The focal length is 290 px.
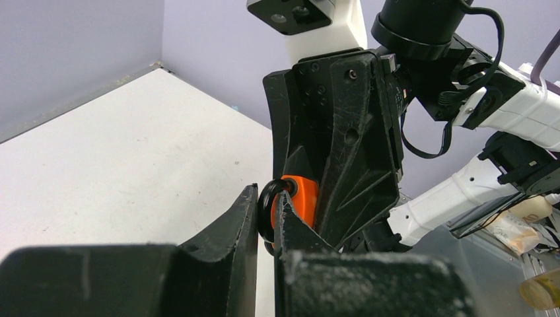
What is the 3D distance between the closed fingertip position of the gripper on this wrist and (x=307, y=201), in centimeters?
2.2

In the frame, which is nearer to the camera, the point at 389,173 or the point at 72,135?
the point at 389,173

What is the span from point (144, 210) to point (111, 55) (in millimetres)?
447

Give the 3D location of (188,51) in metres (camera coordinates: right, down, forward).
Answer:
(-0.271, -0.333, 0.859)

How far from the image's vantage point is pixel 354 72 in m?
0.150

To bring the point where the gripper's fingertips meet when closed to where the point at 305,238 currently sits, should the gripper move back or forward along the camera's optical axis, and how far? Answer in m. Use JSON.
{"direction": "back", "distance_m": 0.066}

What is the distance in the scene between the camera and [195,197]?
59.7 centimetres

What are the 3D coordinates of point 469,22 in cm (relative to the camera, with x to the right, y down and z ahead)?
(39.0, -28.4, 57.5)

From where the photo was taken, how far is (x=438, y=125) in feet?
2.302

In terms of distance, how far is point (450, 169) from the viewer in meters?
0.755

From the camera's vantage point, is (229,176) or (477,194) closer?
(477,194)

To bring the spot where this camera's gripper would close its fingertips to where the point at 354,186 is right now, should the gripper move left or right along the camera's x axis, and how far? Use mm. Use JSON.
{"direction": "right", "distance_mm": 49}

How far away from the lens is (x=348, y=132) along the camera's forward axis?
0.157m

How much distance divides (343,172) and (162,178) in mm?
525

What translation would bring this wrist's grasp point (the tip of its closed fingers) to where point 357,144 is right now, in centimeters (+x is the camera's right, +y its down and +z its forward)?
(4.7, -2.6, 0.4)

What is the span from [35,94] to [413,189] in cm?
97.0

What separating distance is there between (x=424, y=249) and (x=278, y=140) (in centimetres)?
68.7

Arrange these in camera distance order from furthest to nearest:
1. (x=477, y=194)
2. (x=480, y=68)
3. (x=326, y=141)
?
1. (x=477, y=194)
2. (x=480, y=68)
3. (x=326, y=141)

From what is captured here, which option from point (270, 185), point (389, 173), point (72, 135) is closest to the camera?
point (270, 185)

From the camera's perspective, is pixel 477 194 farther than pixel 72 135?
No

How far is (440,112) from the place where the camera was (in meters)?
0.244

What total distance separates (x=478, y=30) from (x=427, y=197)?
37.3 cm

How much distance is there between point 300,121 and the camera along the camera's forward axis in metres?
0.185

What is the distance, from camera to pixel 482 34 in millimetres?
578

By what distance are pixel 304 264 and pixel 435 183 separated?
0.881 m

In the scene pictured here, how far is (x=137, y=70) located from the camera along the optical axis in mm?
826

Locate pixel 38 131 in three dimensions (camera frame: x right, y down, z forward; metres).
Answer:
(-0.487, -0.062, 0.573)
